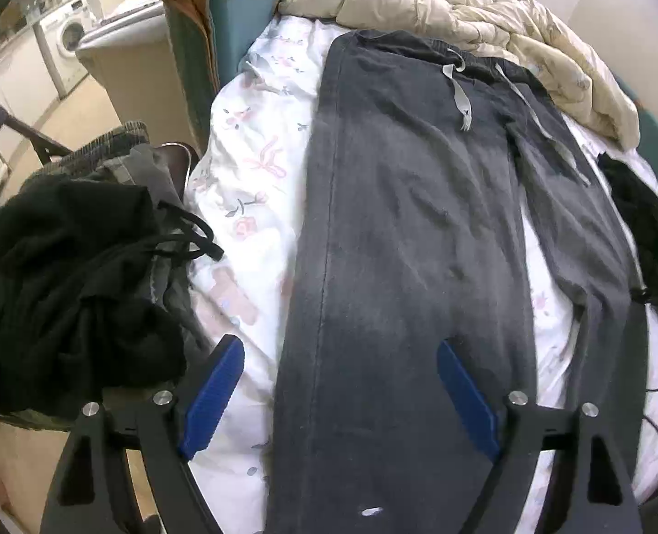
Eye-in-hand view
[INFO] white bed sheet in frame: Yes
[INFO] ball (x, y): Not in view
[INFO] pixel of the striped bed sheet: No striped bed sheet visible
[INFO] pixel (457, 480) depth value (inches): 7
